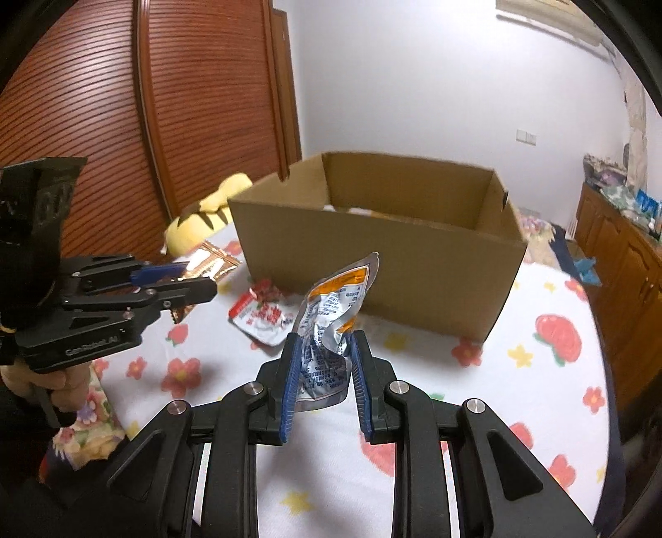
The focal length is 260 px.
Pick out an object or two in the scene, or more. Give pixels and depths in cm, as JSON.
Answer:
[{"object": "bedsheet", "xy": [345, 483], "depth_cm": 14.1}]

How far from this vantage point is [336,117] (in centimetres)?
188.8

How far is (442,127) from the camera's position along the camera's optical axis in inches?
61.10

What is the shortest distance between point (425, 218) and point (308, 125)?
210.1 centimetres

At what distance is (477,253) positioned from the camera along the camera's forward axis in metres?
0.170

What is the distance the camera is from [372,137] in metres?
1.876

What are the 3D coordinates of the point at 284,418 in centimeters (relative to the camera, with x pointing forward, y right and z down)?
(6.9, -1.3, 4.5)

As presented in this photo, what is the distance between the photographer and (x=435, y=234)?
0.179 m

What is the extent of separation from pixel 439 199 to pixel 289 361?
37.7cm

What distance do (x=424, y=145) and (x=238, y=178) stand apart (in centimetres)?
159.7

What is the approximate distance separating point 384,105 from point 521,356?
2052 millimetres

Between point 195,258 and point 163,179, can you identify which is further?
point 163,179

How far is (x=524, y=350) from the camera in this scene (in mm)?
201

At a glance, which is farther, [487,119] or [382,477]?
[487,119]

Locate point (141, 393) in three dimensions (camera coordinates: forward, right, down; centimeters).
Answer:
(20.4, -20.2, 13.2)

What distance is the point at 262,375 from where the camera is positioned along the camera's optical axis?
8.8 centimetres

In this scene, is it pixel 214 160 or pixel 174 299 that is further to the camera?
pixel 214 160

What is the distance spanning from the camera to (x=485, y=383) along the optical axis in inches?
7.36
